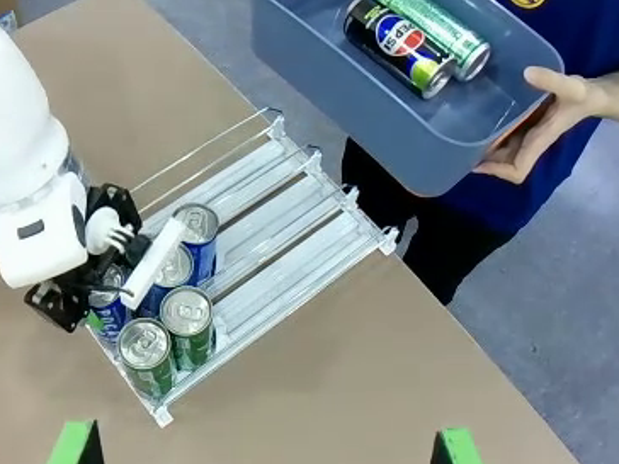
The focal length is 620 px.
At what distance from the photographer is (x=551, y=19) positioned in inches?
24.42

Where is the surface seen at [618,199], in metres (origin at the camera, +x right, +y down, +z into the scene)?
(1.152, -0.134, 2.091)

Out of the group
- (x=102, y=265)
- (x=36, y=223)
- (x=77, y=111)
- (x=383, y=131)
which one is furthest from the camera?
(x=77, y=111)

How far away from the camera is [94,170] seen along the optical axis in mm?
808

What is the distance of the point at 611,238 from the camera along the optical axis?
2.009 meters

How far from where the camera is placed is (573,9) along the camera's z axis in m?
0.596

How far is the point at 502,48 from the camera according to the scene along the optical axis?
58.3 centimetres

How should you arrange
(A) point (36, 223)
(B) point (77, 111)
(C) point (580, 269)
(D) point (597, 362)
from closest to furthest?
(A) point (36, 223) → (B) point (77, 111) → (D) point (597, 362) → (C) point (580, 269)

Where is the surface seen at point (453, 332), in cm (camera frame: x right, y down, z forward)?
(18.5, 12.6, 76.4)

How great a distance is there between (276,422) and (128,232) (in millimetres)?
325

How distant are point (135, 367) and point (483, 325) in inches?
55.80

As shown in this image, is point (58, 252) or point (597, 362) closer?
point (58, 252)

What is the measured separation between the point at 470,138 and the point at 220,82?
0.461 meters

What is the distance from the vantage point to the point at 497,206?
2.899 ft

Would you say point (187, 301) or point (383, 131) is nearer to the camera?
point (383, 131)

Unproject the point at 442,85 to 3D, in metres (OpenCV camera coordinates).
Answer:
(0.132, -0.144, 0.585)

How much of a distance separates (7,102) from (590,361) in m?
1.868

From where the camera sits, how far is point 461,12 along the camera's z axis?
1.942 feet

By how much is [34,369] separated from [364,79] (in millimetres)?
501

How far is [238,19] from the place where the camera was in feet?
7.146

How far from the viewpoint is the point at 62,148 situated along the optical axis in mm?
414

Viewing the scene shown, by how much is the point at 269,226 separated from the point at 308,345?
166mm

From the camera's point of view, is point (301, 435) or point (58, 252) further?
point (301, 435)
